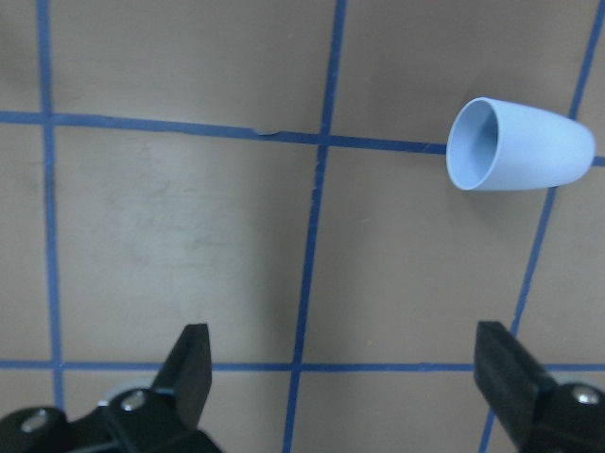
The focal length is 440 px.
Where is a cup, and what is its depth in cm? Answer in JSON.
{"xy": [505, 145], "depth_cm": 34.8}
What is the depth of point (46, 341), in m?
0.428
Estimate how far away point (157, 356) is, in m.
0.447
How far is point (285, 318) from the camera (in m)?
0.453
